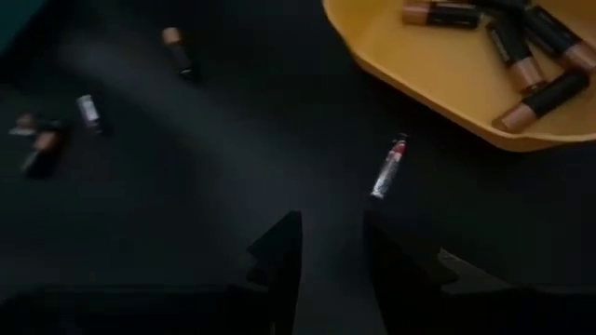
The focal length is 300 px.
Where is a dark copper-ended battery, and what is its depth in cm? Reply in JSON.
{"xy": [526, 74], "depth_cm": 17.2}
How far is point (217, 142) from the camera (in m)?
0.240
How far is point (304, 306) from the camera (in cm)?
19.5
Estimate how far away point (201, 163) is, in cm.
24.1
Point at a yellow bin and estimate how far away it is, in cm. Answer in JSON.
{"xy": [440, 63], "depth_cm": 19.6}
